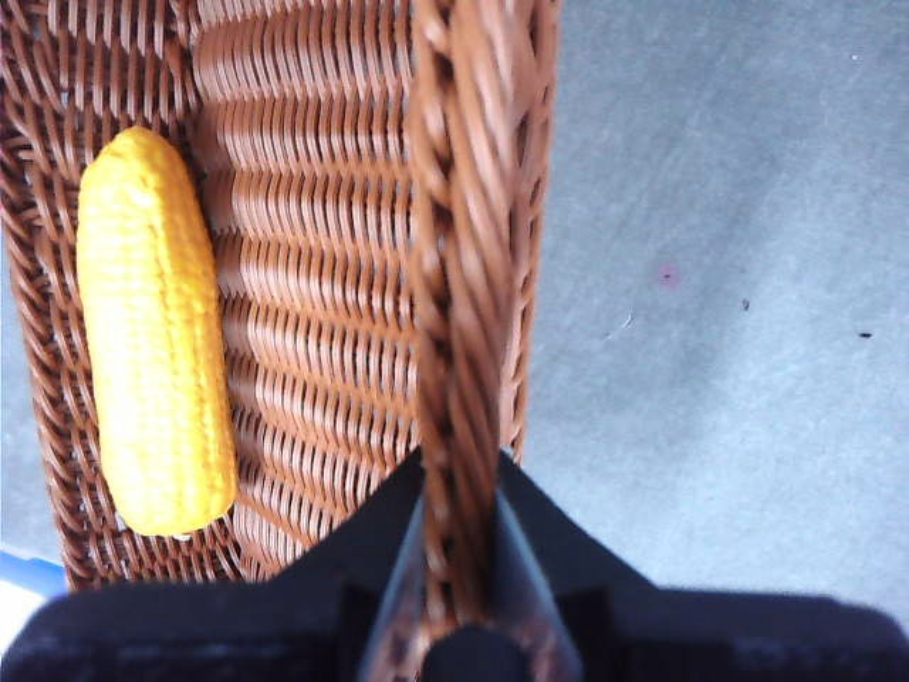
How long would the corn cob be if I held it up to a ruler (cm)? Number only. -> 14.1
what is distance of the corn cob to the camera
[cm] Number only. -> 21.2
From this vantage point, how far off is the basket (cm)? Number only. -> 18.9
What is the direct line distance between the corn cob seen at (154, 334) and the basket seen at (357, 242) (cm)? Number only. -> 7.9
